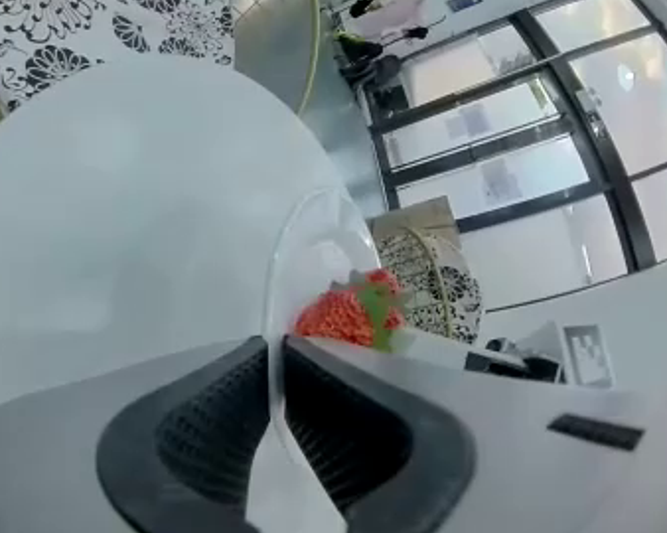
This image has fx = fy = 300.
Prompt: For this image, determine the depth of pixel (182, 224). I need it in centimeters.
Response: approximately 14.9 centimeters

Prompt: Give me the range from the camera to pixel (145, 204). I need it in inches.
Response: approximately 5.0 inches

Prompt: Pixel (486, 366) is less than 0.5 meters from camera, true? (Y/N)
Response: Y

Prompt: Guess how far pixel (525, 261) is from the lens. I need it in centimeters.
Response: approximately 311.8 centimeters

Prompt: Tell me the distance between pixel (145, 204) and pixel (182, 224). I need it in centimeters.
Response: approximately 2.6 centimeters

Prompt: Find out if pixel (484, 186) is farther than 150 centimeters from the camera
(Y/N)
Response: Y

